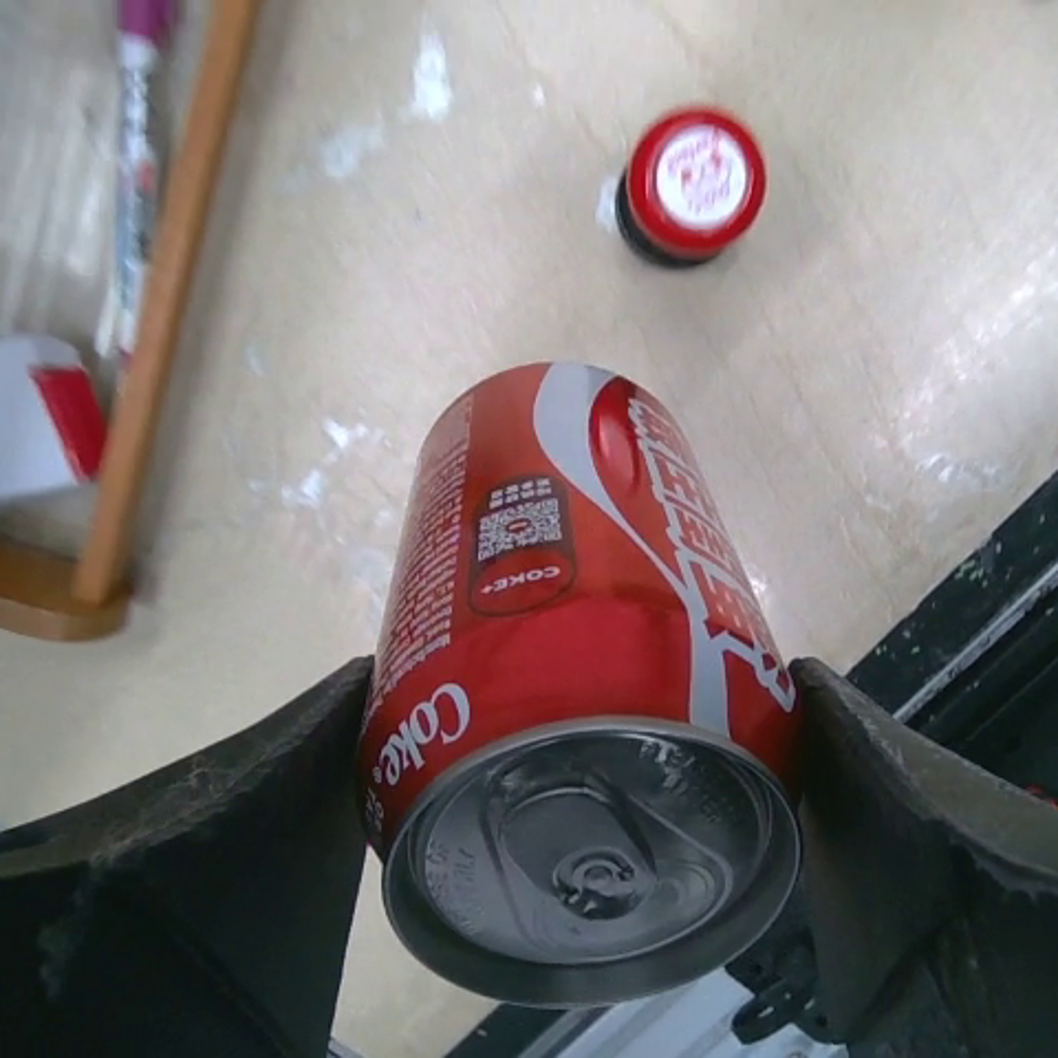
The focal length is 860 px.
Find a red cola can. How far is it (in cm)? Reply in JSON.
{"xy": [576, 748], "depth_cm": 10.4}
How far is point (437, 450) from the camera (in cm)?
16.9
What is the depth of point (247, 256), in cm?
28.5
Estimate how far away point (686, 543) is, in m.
0.13
